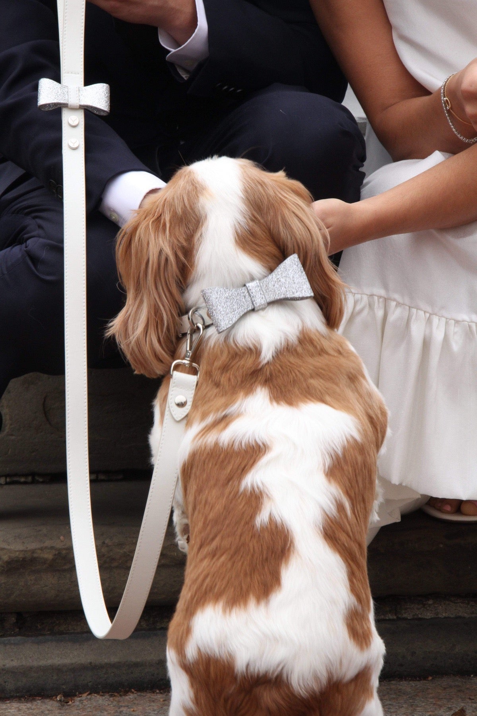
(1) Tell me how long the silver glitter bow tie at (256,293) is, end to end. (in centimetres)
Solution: The maximum extent of the silver glitter bow tie at (256,293) is roughly 9.6 centimetres.
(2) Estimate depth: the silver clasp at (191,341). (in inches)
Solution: Relative to the camera, the silver clasp at (191,341) sits at a depth of 36.3 inches.
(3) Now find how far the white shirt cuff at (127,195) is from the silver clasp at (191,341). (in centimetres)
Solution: Between the silver clasp at (191,341) and the white shirt cuff at (127,195), the distance is 21.0 centimetres.
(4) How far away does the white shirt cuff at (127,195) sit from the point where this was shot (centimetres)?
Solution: The white shirt cuff at (127,195) has a depth from the camera of 104.4 centimetres.
